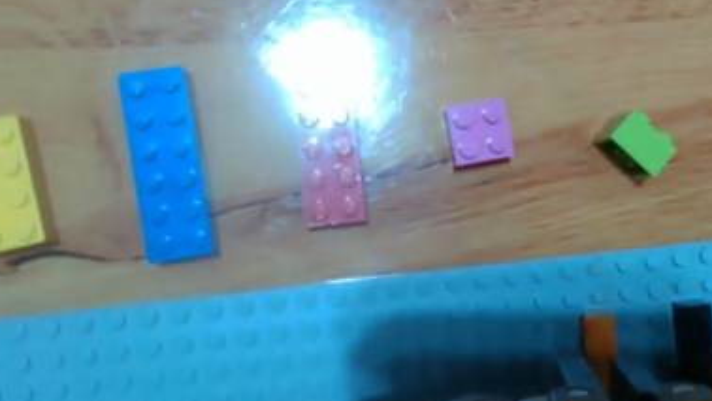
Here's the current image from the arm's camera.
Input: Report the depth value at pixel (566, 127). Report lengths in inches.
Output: 9.1 inches
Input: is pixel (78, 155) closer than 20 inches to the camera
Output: yes
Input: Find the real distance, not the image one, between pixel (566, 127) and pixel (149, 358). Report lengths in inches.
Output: 5.0 inches
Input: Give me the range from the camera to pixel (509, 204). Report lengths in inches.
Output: 9.1 inches
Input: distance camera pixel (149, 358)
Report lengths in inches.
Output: 9.0 inches
